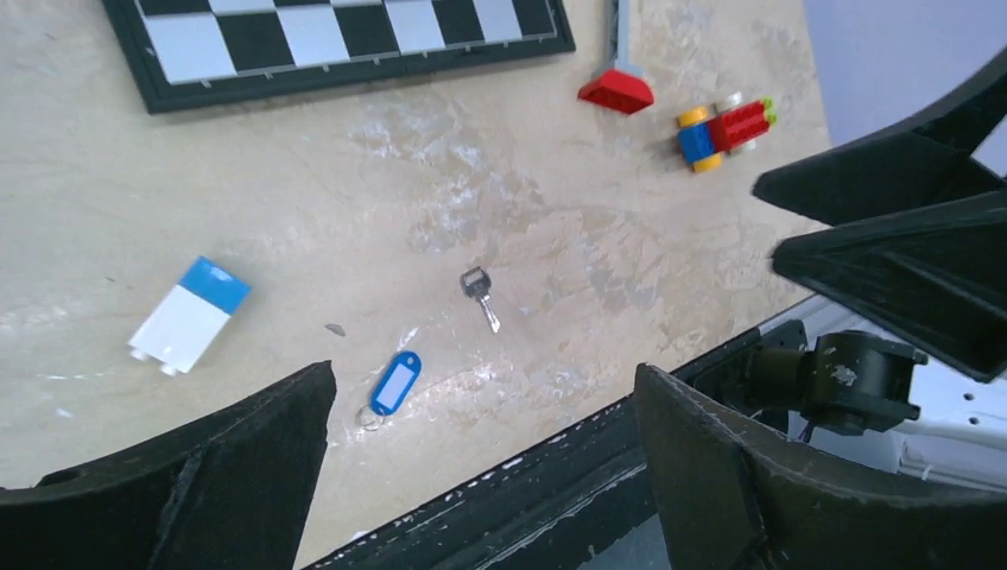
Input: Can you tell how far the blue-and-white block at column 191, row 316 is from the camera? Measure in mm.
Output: 276 mm
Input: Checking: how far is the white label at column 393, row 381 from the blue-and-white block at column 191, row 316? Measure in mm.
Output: 133 mm
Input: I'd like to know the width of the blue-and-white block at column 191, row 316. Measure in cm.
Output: 3.2 cm
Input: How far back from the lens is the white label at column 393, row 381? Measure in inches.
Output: 14.1 in
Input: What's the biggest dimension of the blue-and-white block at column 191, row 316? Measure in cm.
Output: 5.8 cm
